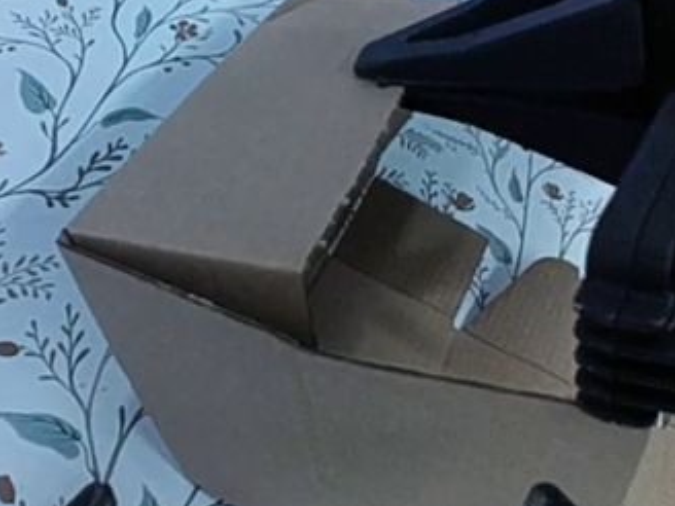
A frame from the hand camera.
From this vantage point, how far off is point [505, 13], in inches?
I'd estimate 6.9 inches.

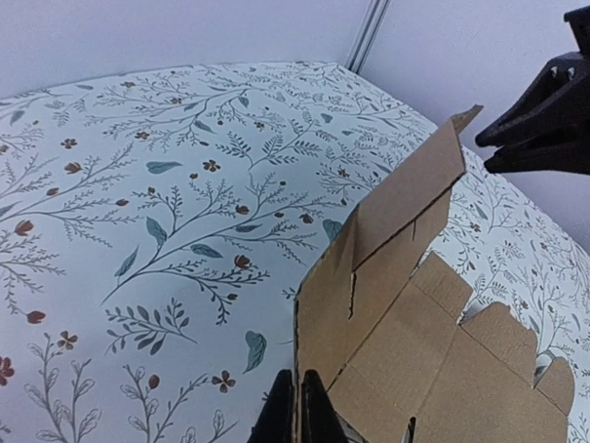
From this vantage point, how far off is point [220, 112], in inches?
I'd estimate 14.7 inches.

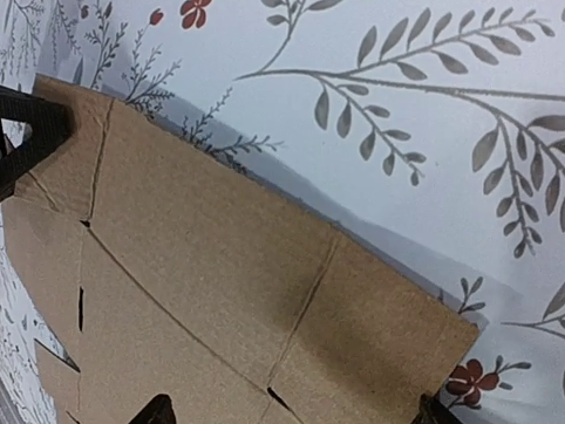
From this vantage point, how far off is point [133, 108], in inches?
I'd estimate 5.5 inches.

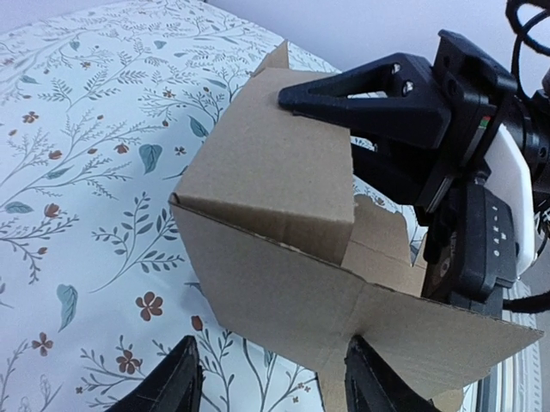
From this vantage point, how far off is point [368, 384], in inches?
I'd estimate 2.7 inches.

